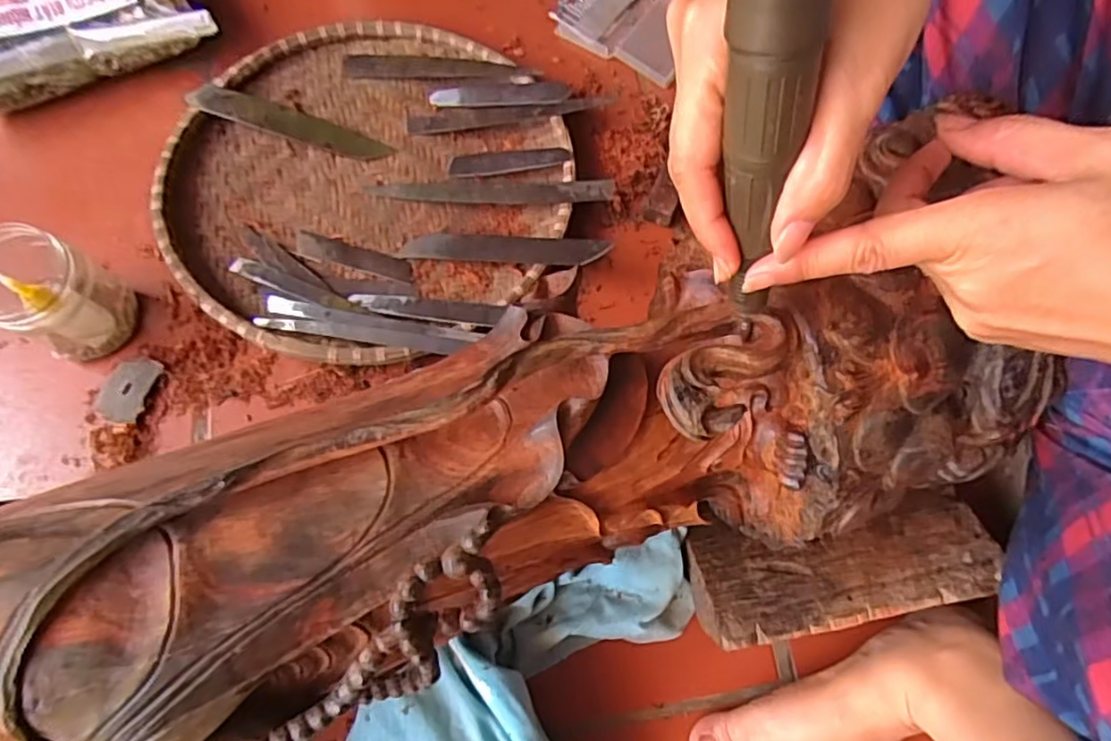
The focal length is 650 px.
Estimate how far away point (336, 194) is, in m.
0.545
